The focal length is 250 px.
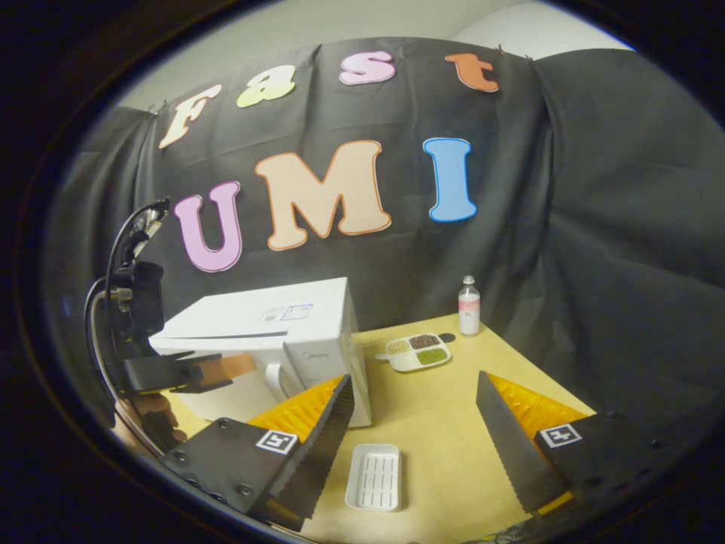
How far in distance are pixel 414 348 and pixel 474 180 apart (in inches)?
22.84

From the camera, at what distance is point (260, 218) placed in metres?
0.650

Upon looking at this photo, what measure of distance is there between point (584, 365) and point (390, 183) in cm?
93.0

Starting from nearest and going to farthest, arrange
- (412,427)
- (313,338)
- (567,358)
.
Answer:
(313,338), (412,427), (567,358)

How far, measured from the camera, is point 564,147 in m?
0.469

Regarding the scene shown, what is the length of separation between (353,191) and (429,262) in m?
0.322

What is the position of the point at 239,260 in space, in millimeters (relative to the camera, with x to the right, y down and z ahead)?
(-384, -42, 682)

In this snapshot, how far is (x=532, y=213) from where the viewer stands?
63.1 cm

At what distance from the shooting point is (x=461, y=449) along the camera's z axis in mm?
268

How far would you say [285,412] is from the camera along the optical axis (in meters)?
0.095

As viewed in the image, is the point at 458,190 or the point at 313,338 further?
the point at 458,190

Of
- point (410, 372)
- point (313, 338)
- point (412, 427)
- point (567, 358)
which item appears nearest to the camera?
point (313, 338)

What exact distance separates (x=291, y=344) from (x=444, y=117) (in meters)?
0.773

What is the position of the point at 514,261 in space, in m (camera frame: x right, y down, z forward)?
(0.509, -0.046, 0.698)

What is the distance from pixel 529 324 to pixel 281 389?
85.9 cm

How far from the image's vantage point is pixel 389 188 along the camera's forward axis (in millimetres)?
633

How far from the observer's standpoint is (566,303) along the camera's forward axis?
584 mm

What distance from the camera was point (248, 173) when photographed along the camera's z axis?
0.613 metres

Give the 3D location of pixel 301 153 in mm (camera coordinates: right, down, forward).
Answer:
(-189, -378, 599)

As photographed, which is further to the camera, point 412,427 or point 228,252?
point 228,252

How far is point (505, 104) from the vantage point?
0.526 m

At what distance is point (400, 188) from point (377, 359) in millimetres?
526

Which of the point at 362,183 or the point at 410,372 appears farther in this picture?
the point at 362,183
